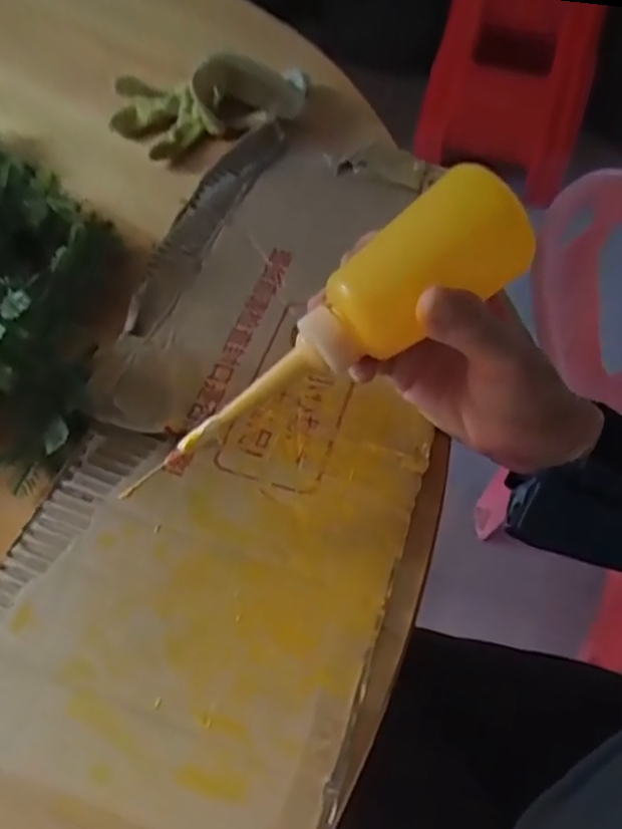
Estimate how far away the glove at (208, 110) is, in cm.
50.5
